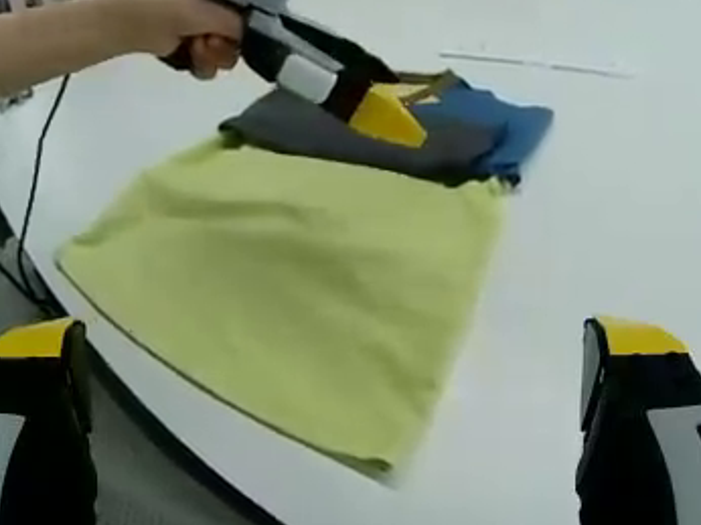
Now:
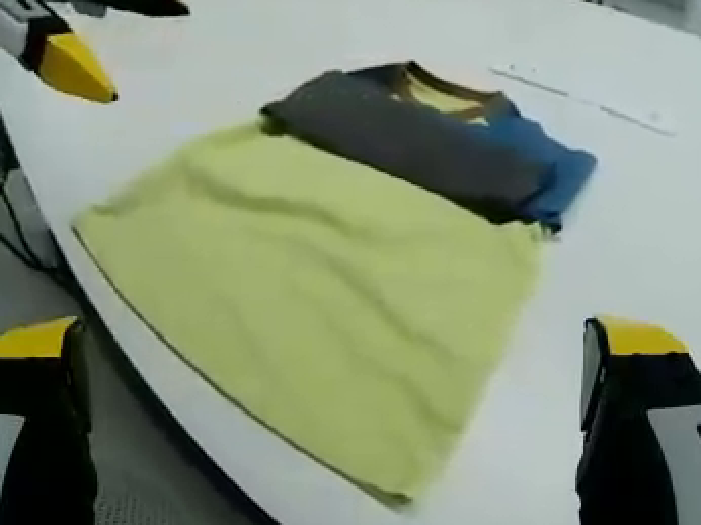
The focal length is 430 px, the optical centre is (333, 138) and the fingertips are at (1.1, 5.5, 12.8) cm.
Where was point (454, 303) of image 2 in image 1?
[417, 267]
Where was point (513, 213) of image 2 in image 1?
[468, 174]
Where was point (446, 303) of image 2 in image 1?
[408, 268]
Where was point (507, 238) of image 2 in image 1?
[465, 198]
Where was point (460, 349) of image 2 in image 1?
[428, 311]
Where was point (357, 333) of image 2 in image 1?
[323, 310]
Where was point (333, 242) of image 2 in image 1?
[296, 233]
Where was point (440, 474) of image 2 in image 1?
[420, 437]
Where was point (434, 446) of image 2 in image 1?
[410, 408]
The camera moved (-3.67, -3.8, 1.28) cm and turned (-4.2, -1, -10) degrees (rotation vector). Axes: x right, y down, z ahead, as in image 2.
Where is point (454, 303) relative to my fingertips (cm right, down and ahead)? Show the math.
In image 1: (417, 267)
Lens distortion: too large to triangulate
Estimated depth ≈ 27.8 cm
Right of the camera ≈ 8.5 cm
Down from the camera ≈ 11.6 cm
From the fingertips = (right, down, depth) − fingertips = (8.5, 11.6, 27.8) − (1.1, 5.5, 12.8) = (7.4, 6.1, 15.0) cm
Between the fingers? no
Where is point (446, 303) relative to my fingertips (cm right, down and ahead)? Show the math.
In image 1: (408, 268)
Lens distortion: too large to triangulate
Estimated depth ≈ 27.8 cm
Right of the camera ≈ 7.9 cm
Down from the camera ≈ 11.5 cm
From the fingertips = (right, down, depth) − fingertips = (7.9, 11.5, 27.8) − (1.1, 5.5, 12.8) = (6.8, 6.0, 15.0) cm
Between the fingers? no
